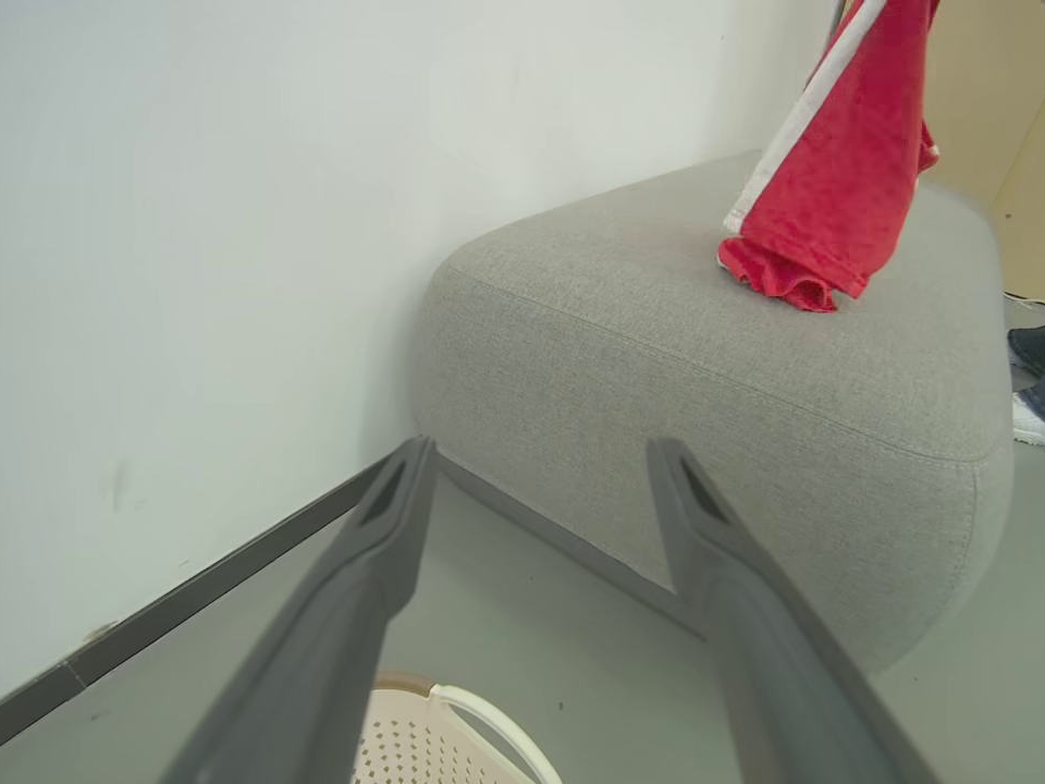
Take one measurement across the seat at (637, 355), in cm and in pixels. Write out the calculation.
Actual span ≈ 51.9 cm
Edges: (423, 296), (1013, 461)
Span in the image = √((1013 − 423)² + (461 − 296)²) = 613 px
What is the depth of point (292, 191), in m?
0.448
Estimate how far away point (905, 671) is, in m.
0.567
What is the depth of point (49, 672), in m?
0.437
